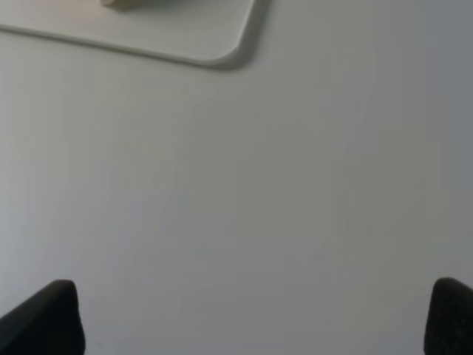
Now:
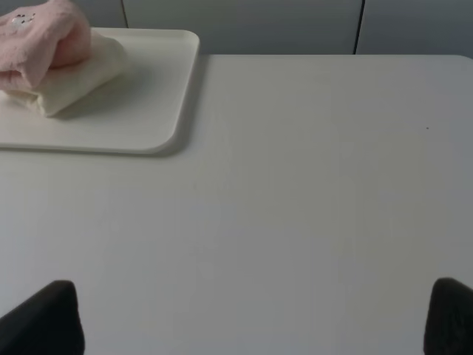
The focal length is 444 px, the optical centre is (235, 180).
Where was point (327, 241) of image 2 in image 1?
[393, 197]
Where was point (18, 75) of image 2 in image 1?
out of view
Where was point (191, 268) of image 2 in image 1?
[240, 205]
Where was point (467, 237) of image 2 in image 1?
out of view
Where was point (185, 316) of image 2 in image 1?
[229, 257]
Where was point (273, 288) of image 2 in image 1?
[325, 242]
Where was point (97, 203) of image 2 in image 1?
[148, 117]
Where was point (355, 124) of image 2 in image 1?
[452, 56]
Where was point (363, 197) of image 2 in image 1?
[445, 150]
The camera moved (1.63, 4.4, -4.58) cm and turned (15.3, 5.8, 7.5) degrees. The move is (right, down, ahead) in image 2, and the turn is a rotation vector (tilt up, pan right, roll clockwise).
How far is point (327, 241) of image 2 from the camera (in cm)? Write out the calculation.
Same point in image 1: (393, 197)
Lens distortion: small
Corrected for the turn = (393, 197) rotated by (-15.3, -5.8, -7.5) degrees = (358, 299)
Shift in y = 299 - 241 = 58 px
Pixels from centre = 299 - 180 = 119 px
Depth = (focal length * move down - pixels from centre * move ahead) / shift = (444 * 4.4 - 119 * (-4.58)) / 58 = (1953.6 - (-545.02)) / 58 = 2498.62 / 58 = 43.1 cm
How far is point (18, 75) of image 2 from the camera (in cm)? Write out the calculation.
Same point in image 1: out of view, so can't triangulate
Depth by eye ~ 53.1 cm
